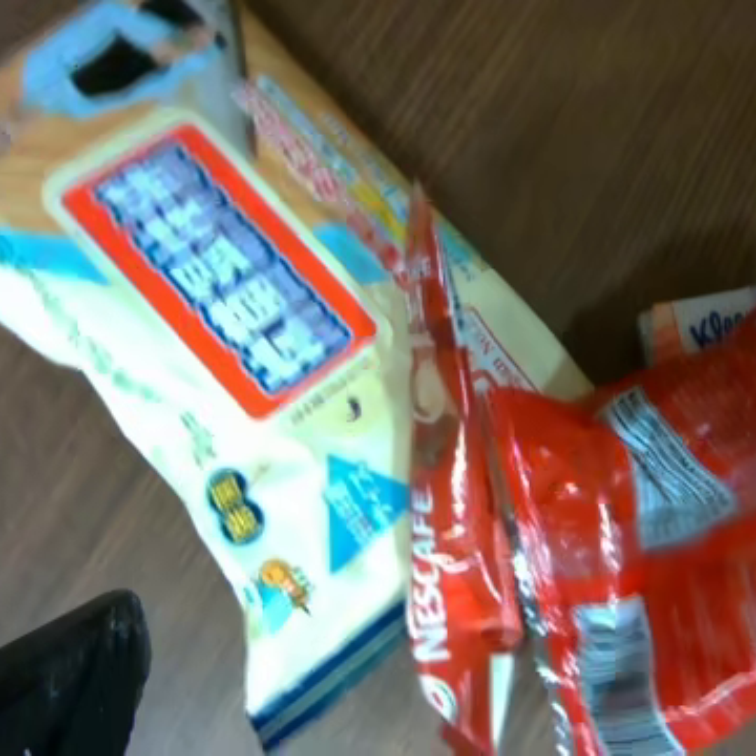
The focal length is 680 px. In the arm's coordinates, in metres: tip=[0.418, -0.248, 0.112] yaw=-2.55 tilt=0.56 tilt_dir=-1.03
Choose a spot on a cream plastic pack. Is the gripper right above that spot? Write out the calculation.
Cream plastic pack: pixel (208, 295)
Going straight down, the gripper lands at: (464, 554)
Gap right in the picture ≈ -0.068 m
Gap up in the picture ≈ 0.067 m
Picture right, in the arm's axes = (cos(yaw), sin(yaw)) = (cos(-2.55), sin(-2.55)) = (-0.830, -0.558)
Picture up, in the arm's axes = (-sin(yaw), cos(yaw)) = (0.558, -0.830)
Move = gap right · picture right + gap up · picture up = -0.068 · (-0.830, -0.558) + 0.067 · (0.558, -0.830) = (0.094, -0.018) m
New position = tip + move = (0.418, -0.248) + (0.094, -0.018) = (0.512, -0.266) m
Distance to move = √(0.094² + (-0.018)²) = 0.096 m
Lined up (within 0.02 m)? 0.096 ≥ 0.02, so no
